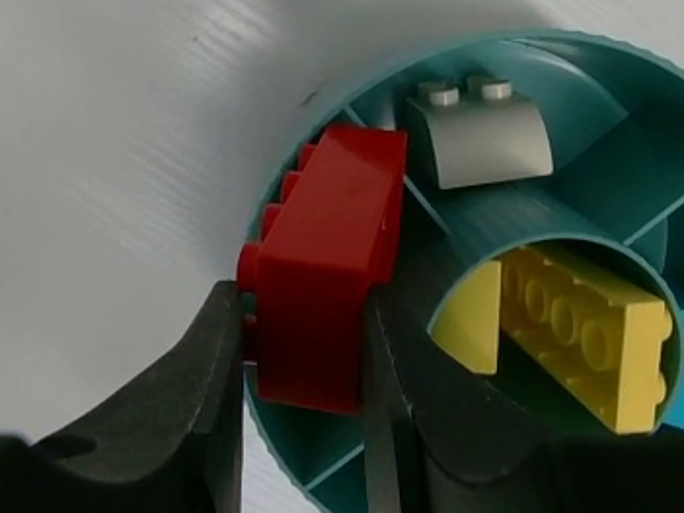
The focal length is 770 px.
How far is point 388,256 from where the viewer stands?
0.169 meters

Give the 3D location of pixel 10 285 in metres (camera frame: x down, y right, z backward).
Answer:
(0.011, -0.124, -0.284)

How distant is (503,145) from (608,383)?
2.71 inches

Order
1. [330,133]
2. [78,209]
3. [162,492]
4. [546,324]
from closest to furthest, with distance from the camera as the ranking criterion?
[162,492] < [330,133] < [546,324] < [78,209]

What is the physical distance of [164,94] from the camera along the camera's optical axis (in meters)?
0.267

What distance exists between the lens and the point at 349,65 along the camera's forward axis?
0.881 feet

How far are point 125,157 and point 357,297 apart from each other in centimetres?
16.7

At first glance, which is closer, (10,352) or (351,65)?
(351,65)

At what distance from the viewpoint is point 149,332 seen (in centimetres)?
29.4

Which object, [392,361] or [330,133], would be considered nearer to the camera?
[392,361]

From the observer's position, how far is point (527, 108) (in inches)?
8.49

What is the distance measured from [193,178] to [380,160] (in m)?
0.123

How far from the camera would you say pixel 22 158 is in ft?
0.887

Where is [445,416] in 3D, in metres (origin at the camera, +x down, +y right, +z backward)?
(0.017, 0.011, -0.083)

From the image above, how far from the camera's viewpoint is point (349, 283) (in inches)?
5.21

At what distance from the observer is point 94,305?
289mm

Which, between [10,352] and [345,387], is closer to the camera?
[345,387]

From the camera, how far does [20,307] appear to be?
28.7 cm

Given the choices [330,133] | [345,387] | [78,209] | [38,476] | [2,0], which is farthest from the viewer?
[78,209]

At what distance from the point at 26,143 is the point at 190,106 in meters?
0.060

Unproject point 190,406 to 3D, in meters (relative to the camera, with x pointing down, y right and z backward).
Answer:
(0.017, -0.017, -0.087)

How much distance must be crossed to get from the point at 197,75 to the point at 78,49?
0.042 m

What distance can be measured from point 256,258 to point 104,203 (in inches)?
6.26
